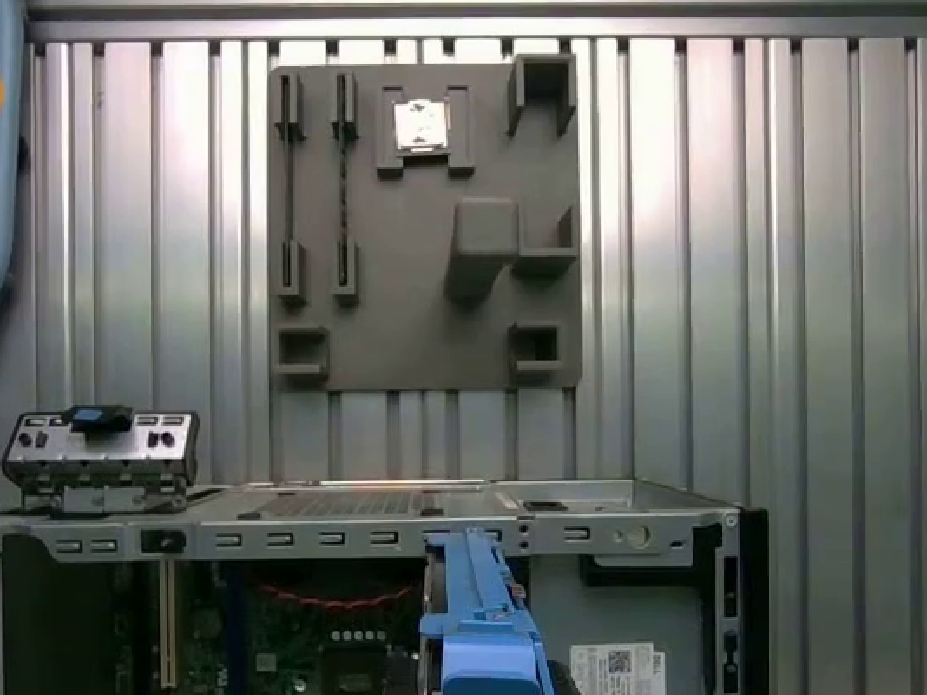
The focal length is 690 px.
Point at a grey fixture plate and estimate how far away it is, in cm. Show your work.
Pixel: (427, 218)
Edges: (419, 64), (426, 387)
Size in pixels = √((426 − 419)² + (387 − 64)²) = 323 px
Physical size ≈ 21.4 cm
Distance = focal length × physical size ÷ size in pixels = 690 × 21.4 ÷ 323 = 45.7 cm
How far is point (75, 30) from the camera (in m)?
0.459
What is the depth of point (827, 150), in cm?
46.3
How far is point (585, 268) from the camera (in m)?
0.462
